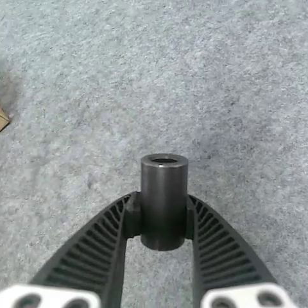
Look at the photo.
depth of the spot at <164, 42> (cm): 30.5
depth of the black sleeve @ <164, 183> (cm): 12.0
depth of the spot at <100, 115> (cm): 28.7
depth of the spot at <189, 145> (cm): 24.9
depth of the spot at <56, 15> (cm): 36.9
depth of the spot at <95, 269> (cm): 8.8
